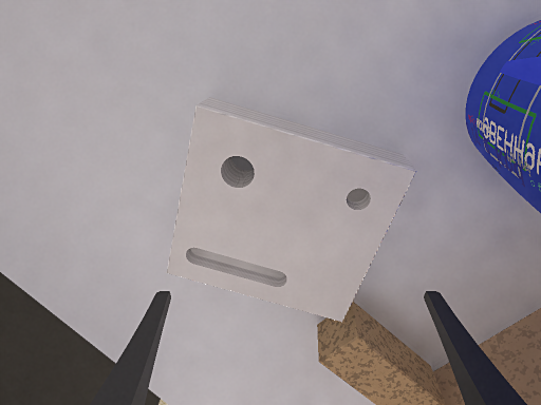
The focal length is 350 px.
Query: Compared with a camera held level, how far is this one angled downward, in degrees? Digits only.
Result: 65
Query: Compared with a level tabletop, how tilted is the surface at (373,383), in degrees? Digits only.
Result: 0
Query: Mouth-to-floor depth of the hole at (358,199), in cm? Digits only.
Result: 0.9
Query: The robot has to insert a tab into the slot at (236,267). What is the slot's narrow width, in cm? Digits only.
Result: 1.0
